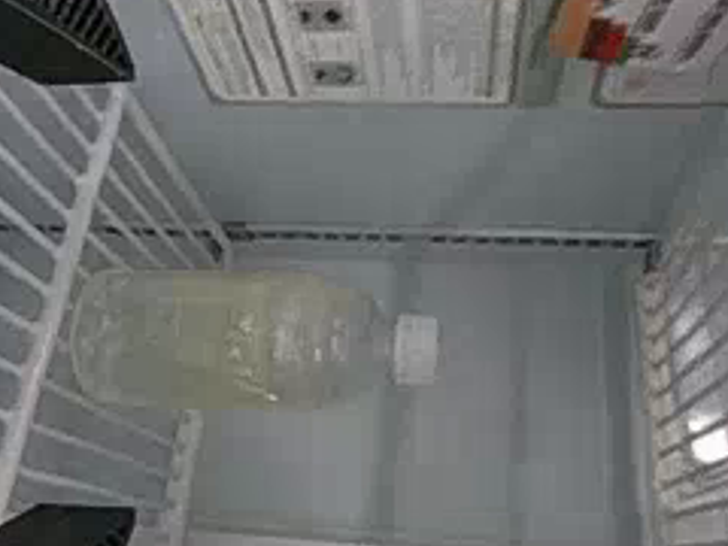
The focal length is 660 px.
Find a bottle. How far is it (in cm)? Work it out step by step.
Pixel: (232, 338)
Edges: (71, 339), (435, 339)
Size in pixels = 435 − 71 = 364 px
Real size ≈ 15.3 cm
Distance = focal length × real size ÷ size in pixels = 660 × 15.3 ÷ 364 = 27.7 cm
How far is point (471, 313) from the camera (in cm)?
43.5
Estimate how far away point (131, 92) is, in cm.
31.9
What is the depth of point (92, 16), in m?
0.159
